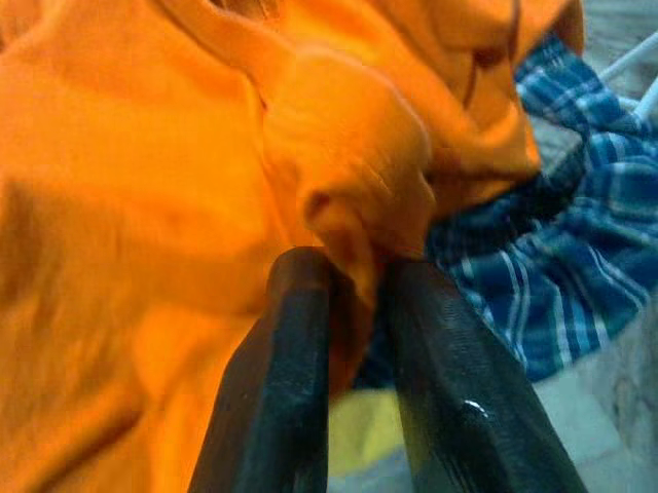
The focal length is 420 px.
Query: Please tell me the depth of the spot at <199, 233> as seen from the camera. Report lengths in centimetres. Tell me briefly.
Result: The spot at <199, 233> is at a depth of 11 cm.
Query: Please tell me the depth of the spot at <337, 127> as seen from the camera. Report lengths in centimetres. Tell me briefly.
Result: The spot at <337, 127> is at a depth of 7 cm.
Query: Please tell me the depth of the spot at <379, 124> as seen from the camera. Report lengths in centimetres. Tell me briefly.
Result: The spot at <379, 124> is at a depth of 7 cm.
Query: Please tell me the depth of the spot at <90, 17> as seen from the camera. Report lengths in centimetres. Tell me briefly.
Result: The spot at <90, 17> is at a depth of 12 cm.
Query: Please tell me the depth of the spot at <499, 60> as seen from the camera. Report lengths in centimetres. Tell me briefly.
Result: The spot at <499, 60> is at a depth of 13 cm.
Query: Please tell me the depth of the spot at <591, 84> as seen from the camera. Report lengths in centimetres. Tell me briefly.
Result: The spot at <591, 84> is at a depth of 15 cm.
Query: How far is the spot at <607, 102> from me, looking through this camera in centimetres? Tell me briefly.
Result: The spot at <607, 102> is at a depth of 14 cm.
